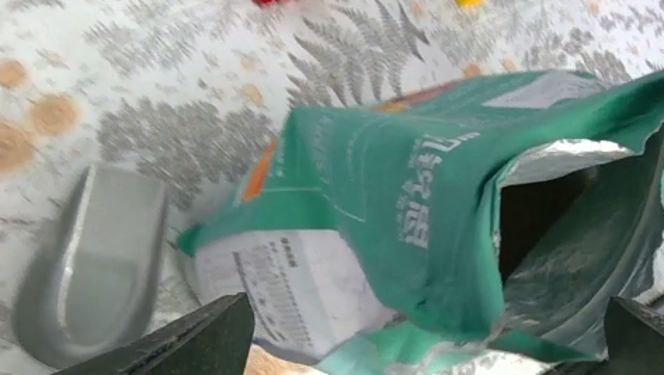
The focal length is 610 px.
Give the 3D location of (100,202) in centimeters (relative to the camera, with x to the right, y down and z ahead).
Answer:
(-16.2, 1.2, 46.5)

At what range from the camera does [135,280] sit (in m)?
0.456

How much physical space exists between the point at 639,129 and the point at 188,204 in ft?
1.207

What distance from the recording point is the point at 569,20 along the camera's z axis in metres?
0.632

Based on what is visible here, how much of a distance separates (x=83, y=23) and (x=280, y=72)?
0.481ft

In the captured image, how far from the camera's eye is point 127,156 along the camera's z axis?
47.9cm

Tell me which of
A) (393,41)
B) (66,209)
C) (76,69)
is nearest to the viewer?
(66,209)

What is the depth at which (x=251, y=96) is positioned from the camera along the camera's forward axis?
515mm

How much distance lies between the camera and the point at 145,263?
1.511ft

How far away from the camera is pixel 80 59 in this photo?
0.489 metres

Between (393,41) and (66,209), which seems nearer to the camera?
(66,209)

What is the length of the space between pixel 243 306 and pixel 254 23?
42.1cm

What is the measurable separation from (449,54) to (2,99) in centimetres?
36.3

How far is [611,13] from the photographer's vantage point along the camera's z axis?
25.61 inches

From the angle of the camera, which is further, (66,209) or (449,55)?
(449,55)

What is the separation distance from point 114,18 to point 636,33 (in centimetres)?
53.3

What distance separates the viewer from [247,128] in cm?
50.7

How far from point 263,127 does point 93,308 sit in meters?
0.185

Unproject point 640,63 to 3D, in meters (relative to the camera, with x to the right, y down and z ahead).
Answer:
(0.348, -0.141, 0.645)

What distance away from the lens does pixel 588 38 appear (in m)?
0.632

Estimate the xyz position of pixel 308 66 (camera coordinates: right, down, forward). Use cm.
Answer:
(-1.7, -10.2, 53.5)

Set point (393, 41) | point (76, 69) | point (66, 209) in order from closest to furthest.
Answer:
point (66, 209)
point (76, 69)
point (393, 41)

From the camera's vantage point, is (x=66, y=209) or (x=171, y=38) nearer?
(x=66, y=209)
